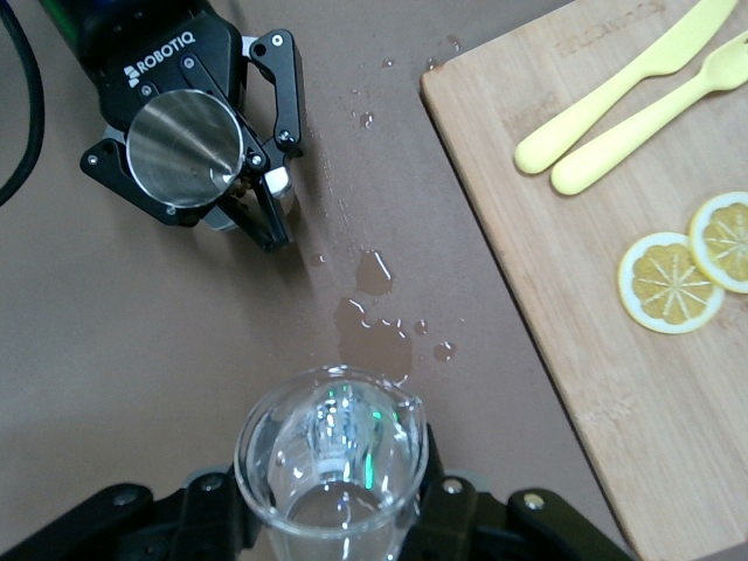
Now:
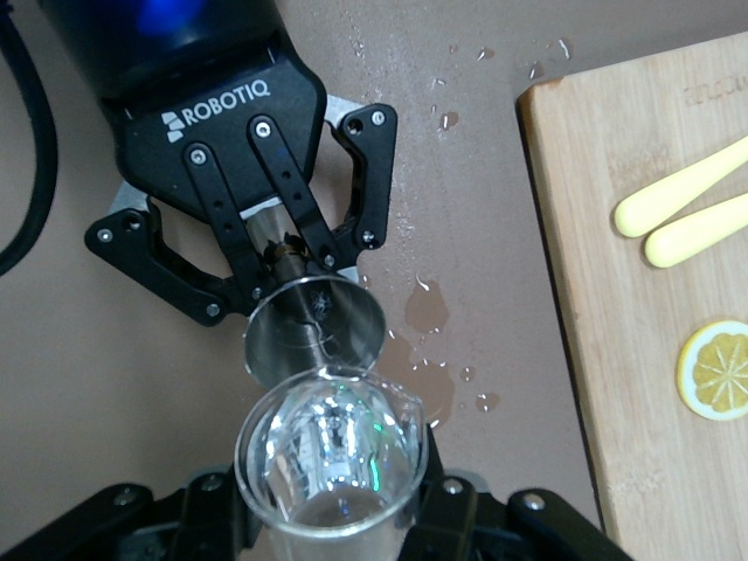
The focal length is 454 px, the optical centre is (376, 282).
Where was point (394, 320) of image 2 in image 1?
[348, 288]
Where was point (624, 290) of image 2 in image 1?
[543, 222]
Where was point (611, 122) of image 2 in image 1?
[495, 84]
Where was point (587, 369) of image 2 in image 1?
[524, 301]
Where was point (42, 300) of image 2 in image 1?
[87, 312]
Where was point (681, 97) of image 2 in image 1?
[555, 51]
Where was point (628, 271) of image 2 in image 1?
[542, 205]
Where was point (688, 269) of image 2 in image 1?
[604, 193]
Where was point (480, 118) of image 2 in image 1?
[393, 111]
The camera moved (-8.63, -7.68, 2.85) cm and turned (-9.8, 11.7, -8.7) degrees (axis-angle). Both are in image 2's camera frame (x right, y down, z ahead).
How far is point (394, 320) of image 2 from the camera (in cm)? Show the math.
In image 1: (348, 288)
Lens distortion: small
With the camera's turn undone = (348, 288) rotated by (9.8, -11.7, 8.7) degrees = (257, 197)
Parallax in x = 257 - 394 = -137 px
Pixels from centre = 257 - 376 = -119 px
Depth = (focal length * move right - pixels from centre * move ahead) / parallax = (454 * (-8.63) - (-119) * 2.85) / (-137) = (-3918.02 - (-339.15)) / (-137) = -3578.87 / (-137) = 26.1 cm
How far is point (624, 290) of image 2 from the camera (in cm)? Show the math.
In image 1: (543, 222)
Lens distortion: small
With the camera's turn undone = (543, 222) rotated by (9.8, -11.7, 8.7) degrees = (460, 165)
Parallax in x = 460 - 624 = -164 px
Pixels from centre = 460 - 376 = 84 px
Depth = (focal length * move right - pixels from centre * move ahead) / parallax = (454 * (-8.63) - 84 * 2.85) / (-164) = (-3918.02 - 239.4) / (-164) = -4157.42 / (-164) = 25.4 cm
